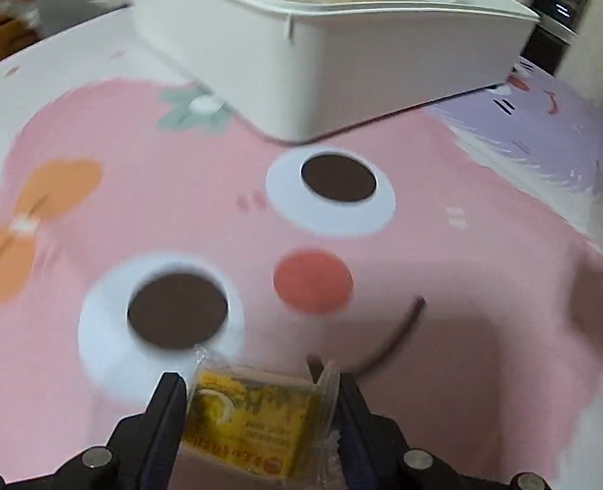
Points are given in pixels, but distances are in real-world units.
Straight-line distance, point x=553, y=435 to point x=160, y=61: 14.1 inches.
Point x=58, y=442 lies at roughly 4.3 inches from the camera.
In this photo, of point x=185, y=31 and point x=526, y=306, the more distant one is point x=185, y=31.
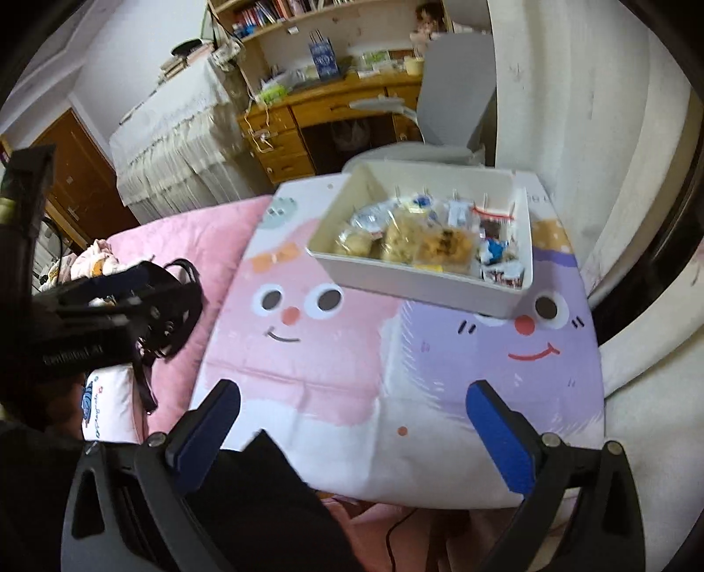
Straight-line distance, point x=494, y=188 to point x=393, y=494: 20.0 inches.
Point x=393, y=494 lies at roughly 9.9 inches from the camera.
In this photo, of point x=465, y=113 and point x=241, y=330, the more distant one is point x=465, y=113.
